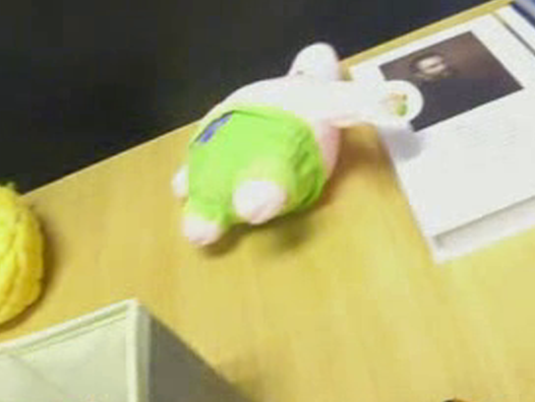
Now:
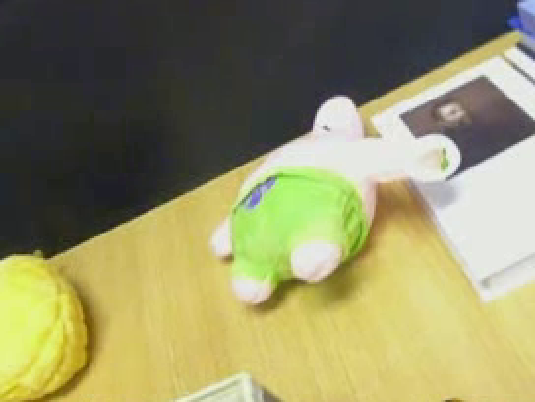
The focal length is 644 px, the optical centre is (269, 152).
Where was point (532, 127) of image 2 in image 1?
[512, 84]
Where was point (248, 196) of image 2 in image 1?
[203, 132]
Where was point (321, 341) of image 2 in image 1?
[265, 290]
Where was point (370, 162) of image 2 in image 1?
[330, 104]
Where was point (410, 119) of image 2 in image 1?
[388, 69]
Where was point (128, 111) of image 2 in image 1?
[113, 52]
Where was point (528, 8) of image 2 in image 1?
out of view
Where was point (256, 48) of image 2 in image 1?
out of view
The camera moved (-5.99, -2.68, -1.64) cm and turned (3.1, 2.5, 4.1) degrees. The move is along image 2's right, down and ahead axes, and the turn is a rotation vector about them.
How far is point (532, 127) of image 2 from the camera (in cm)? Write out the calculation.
Same point in image 1: (512, 84)
Lens distortion: too large to triangulate
Depth ≈ 56.1 cm
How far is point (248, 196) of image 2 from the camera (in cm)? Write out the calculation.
Same point in image 1: (203, 132)
Lens distortion: too large to triangulate
Depth ≈ 53.6 cm
